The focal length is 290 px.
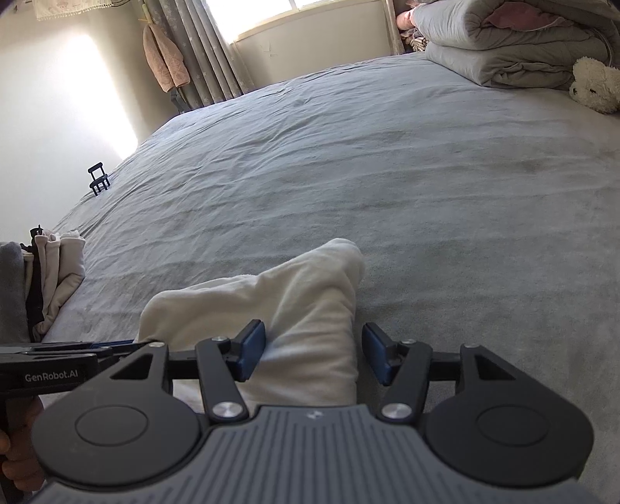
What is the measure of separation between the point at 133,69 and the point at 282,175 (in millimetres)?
2493

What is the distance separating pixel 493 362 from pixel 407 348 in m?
0.030

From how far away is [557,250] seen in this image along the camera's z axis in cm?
15.6

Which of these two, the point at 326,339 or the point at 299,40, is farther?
the point at 299,40

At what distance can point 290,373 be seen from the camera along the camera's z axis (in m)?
0.117

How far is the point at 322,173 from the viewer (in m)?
0.340

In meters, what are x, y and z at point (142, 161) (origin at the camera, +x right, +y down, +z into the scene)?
(-0.668, -0.375, 0.944)

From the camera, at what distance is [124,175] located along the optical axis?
895mm

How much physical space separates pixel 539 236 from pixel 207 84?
2687 mm

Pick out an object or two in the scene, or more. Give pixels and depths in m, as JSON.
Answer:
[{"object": "white cloth", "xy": [310, 330], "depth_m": 0.124}]

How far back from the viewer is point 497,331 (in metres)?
0.135

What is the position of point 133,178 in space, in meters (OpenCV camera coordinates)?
(-0.543, -0.237, 0.729)

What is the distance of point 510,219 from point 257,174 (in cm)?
32.9

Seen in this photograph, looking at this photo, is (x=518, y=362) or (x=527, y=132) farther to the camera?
(x=527, y=132)

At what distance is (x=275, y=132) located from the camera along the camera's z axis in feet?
1.795

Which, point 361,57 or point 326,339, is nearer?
point 326,339

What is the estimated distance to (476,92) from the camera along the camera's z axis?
0.431 metres

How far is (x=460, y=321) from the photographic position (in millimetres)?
150
